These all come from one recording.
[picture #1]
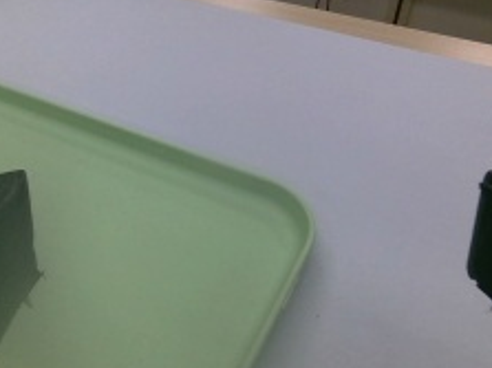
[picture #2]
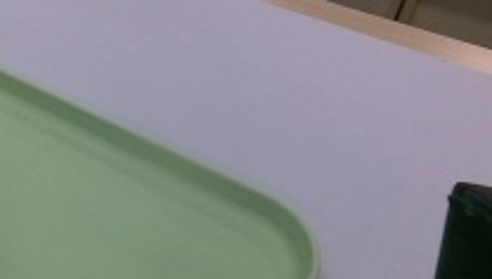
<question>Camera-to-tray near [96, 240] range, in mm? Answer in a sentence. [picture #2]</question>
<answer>The tray near [96, 240] sits about 200 mm away.</answer>
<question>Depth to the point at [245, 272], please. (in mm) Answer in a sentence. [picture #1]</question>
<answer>I'd say 213 mm.</answer>
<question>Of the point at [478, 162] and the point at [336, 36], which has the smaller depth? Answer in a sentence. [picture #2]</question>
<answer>The closer one is the point at [478, 162].</answer>
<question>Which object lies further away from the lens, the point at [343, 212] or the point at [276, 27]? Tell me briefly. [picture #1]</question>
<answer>the point at [276, 27]</answer>
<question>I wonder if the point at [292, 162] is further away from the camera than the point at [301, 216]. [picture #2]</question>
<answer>yes</answer>
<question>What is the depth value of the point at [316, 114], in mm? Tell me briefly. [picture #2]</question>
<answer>Maybe 311 mm.</answer>
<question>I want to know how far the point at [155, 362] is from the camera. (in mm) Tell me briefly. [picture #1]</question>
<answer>About 179 mm.</answer>
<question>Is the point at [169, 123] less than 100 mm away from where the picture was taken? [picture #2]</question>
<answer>no</answer>
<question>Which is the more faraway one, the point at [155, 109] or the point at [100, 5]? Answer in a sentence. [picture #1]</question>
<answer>The point at [100, 5] is farther.</answer>
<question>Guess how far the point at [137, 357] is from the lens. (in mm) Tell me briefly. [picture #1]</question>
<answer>179 mm from the camera.</answer>
